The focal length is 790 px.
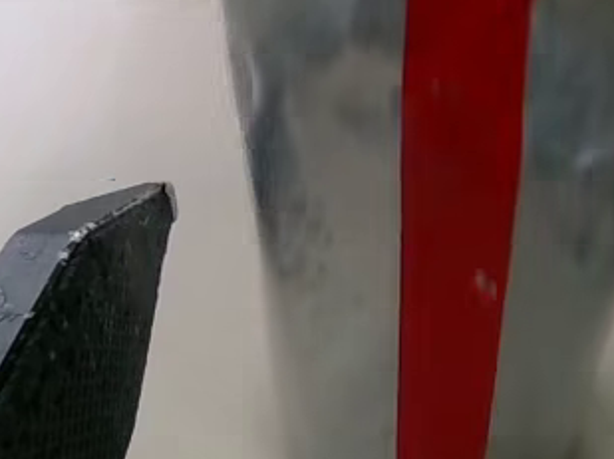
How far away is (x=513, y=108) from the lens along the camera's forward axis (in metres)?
0.07

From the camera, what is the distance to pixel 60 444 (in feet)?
0.23

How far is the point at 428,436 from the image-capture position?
0.08 metres

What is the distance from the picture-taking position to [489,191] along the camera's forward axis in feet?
0.22

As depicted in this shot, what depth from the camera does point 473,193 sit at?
6.8 cm

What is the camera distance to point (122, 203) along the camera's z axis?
0.278ft

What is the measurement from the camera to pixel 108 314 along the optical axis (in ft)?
0.25

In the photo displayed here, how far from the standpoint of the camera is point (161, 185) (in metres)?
0.09
